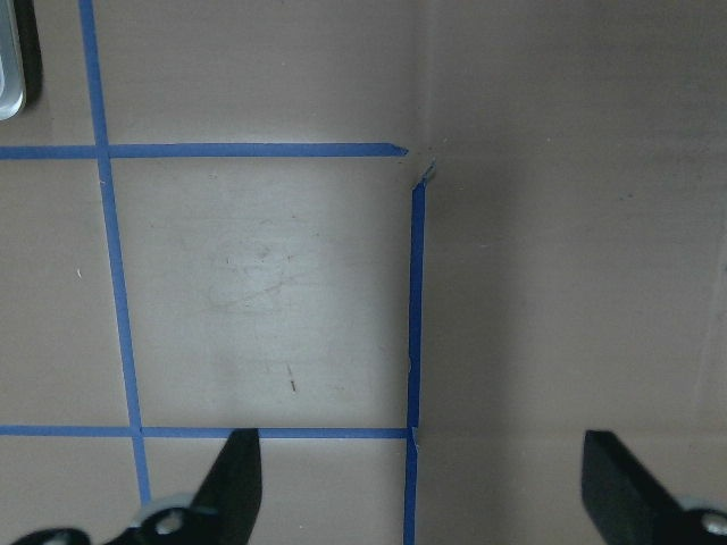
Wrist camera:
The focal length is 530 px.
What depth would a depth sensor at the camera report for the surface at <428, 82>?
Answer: Maybe 37.8 centimeters.
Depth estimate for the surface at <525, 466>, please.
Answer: I'd say 45.2 centimeters.
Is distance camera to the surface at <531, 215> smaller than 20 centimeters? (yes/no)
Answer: no
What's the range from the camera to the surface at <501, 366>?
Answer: Close to 43.0 centimeters.
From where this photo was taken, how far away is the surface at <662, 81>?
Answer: Maybe 37.7 centimeters.
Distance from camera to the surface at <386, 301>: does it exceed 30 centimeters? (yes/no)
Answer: yes
